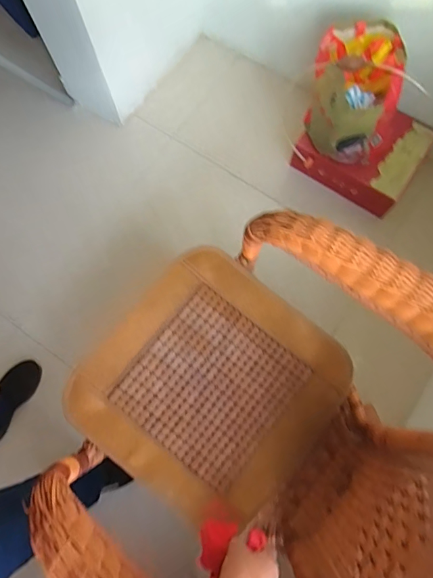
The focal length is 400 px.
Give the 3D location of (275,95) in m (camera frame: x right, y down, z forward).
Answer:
(0.198, -0.655, 1.336)

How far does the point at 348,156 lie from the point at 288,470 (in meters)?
0.872

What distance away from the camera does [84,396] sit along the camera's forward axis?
747 millimetres

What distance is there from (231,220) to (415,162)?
0.605 meters

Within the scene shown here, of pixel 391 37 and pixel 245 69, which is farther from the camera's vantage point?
pixel 245 69

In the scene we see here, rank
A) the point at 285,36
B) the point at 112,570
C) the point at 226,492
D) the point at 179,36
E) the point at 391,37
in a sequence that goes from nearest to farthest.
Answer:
the point at 112,570 < the point at 226,492 < the point at 391,37 < the point at 285,36 < the point at 179,36

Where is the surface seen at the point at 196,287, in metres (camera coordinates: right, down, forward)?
(-0.040, -0.003, 0.792)

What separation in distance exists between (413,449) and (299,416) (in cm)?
20.4

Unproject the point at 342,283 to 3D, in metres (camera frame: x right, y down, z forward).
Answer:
(0.197, -0.009, 0.617)

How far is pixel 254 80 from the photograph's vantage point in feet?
4.495

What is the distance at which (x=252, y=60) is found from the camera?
1.422m

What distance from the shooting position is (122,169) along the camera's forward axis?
1.372 m

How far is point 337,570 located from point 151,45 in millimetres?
1691

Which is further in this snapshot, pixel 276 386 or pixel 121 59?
pixel 121 59

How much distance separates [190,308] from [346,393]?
1.115 ft

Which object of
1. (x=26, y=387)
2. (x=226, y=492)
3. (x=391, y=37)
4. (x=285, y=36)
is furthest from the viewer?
(x=285, y=36)

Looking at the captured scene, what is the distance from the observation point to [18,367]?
1157 mm

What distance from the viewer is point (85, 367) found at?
2.517ft

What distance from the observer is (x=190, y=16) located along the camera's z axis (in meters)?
1.424

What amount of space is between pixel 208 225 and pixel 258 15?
710 millimetres

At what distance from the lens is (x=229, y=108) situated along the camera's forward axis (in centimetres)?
136.4

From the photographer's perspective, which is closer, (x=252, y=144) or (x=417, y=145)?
(x=417, y=145)

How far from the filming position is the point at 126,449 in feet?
2.427
